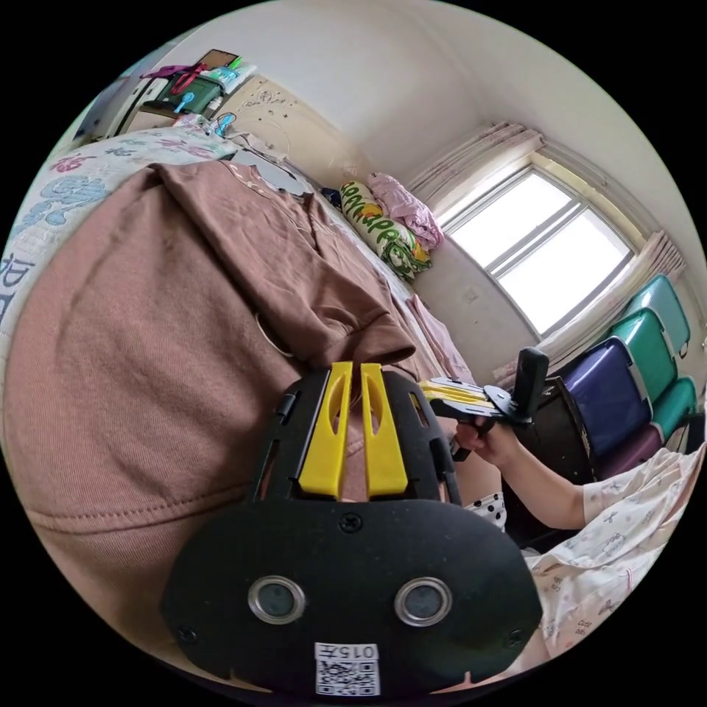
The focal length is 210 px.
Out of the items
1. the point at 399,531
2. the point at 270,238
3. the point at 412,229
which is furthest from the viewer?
the point at 412,229

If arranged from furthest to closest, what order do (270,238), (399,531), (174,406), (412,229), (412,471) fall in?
(412,229)
(270,238)
(174,406)
(412,471)
(399,531)

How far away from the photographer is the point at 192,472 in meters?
0.08

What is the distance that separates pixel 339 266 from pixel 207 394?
43.2cm

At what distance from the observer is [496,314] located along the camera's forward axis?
5.146 ft

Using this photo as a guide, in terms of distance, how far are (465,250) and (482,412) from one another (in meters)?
2.18

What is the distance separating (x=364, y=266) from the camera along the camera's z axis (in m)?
0.65

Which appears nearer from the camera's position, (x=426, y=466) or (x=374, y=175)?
(x=426, y=466)

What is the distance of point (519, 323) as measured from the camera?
1.43 meters

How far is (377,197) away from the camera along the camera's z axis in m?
1.70

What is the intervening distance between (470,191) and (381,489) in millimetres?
2904

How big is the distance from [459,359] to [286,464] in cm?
113.4

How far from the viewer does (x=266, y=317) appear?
192 mm

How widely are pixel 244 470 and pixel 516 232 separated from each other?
9.313 ft

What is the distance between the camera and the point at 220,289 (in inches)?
6.68

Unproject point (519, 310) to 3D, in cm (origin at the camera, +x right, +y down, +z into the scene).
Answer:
(144.1, -44.1, 143.5)

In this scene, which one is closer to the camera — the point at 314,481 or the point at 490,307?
the point at 314,481

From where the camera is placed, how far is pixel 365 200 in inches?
67.02

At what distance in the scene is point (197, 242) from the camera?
0.17m

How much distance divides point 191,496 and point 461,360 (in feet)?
3.85

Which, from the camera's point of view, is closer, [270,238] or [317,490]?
[317,490]

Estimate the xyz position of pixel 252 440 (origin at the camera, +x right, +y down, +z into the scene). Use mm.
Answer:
(-67, 52, 120)

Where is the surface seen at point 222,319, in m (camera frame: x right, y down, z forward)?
(-0.115, -0.035, 0.155)
